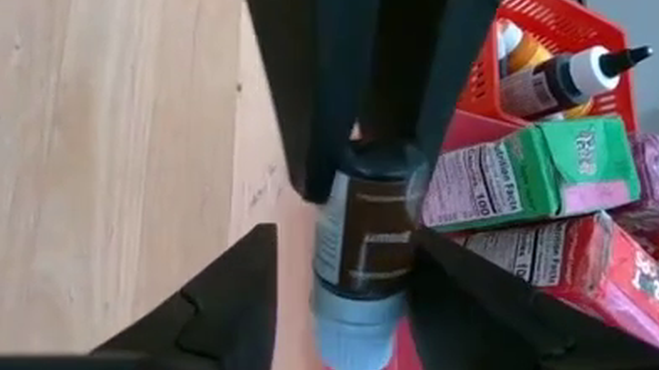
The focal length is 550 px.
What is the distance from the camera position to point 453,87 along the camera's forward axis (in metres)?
0.09

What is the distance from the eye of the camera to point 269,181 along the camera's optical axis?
0.993 ft

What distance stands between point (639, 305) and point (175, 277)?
0.21 metres

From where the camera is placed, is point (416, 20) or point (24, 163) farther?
point (24, 163)

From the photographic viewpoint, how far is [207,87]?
0.29 meters

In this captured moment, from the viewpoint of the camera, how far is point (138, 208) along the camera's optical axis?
259 millimetres

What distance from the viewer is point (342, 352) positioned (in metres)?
0.10

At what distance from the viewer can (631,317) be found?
0.25 m

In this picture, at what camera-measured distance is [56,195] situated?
240 millimetres

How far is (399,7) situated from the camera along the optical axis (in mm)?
89

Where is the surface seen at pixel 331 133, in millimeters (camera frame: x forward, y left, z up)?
(85, 0, 8)

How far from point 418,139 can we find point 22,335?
0.685 feet

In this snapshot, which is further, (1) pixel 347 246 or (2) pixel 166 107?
(2) pixel 166 107

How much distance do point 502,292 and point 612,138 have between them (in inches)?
9.24

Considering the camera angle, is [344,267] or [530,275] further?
[530,275]

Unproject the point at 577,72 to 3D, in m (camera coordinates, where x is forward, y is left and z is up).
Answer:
(0.336, -0.148, 0.068)

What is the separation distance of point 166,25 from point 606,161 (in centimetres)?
23.3

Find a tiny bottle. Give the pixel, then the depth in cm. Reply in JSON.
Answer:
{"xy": [363, 246], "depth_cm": 9.0}
